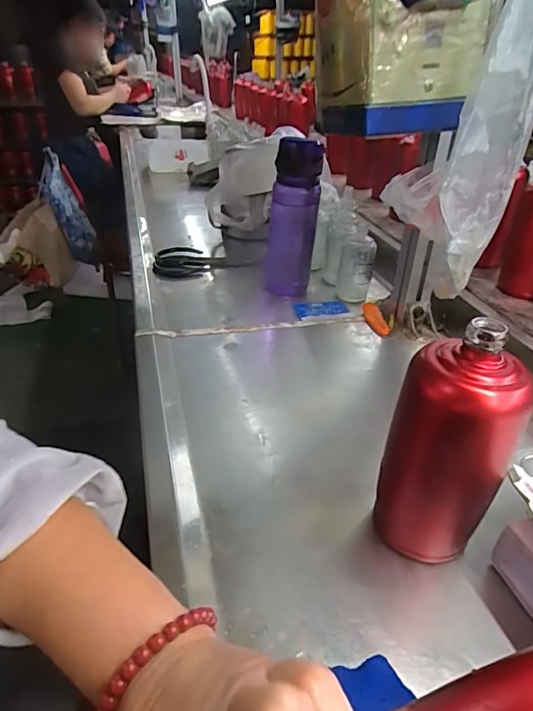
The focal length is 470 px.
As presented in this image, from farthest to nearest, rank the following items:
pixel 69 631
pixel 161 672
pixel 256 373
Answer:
pixel 256 373 > pixel 69 631 > pixel 161 672

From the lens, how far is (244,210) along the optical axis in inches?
33.75

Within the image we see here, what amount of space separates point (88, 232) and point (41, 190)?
16.8 cm

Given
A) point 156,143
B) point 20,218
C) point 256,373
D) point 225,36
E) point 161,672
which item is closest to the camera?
point 161,672

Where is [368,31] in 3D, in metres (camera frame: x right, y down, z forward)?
(0.097, -0.308, 0.447)

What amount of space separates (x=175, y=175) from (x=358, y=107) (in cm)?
98.3

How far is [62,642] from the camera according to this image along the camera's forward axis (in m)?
0.229

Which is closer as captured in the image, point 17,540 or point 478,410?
point 17,540

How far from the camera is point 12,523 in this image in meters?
0.245

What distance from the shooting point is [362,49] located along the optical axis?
45.7cm

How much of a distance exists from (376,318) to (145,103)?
2.208 metres

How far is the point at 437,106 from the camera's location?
500 mm

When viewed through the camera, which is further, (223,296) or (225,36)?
(225,36)

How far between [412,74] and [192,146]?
119.1 cm

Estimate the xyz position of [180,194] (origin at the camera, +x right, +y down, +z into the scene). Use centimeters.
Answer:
(-24.3, -45.9, 133.8)

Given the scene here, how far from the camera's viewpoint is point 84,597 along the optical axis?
0.758 ft

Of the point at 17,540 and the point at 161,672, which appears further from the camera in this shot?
the point at 17,540

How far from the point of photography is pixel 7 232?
4.353ft

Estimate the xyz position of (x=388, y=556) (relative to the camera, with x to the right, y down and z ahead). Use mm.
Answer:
(97, 160, 375)

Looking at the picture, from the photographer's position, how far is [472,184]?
462mm

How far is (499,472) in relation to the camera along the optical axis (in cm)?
31.9

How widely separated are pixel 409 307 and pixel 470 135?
0.284 m

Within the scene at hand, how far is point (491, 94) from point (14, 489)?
49.6cm
